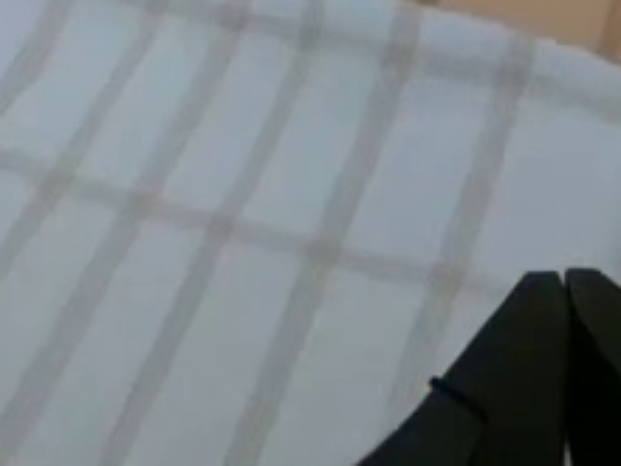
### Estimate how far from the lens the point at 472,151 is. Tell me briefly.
It's 18.5 cm away.

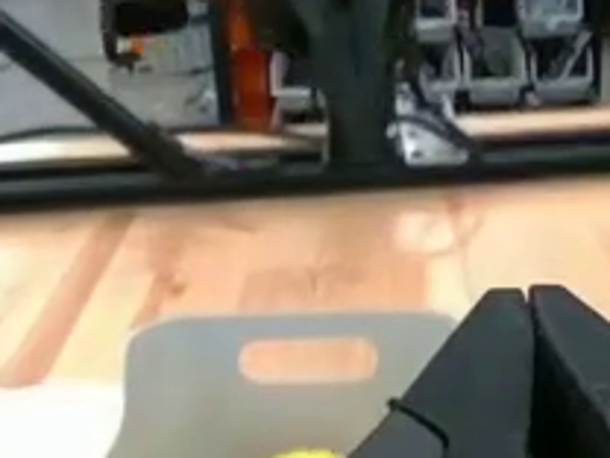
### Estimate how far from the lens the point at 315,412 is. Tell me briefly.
It's 39.6 cm away.

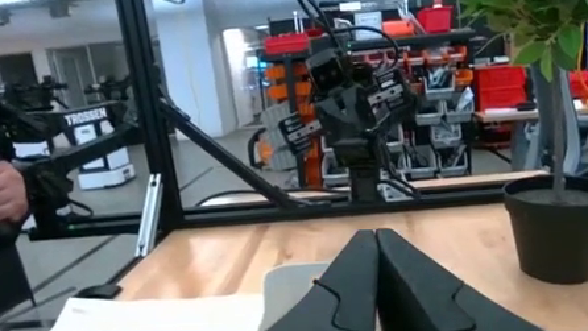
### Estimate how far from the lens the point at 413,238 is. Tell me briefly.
It's 61.7 cm away.

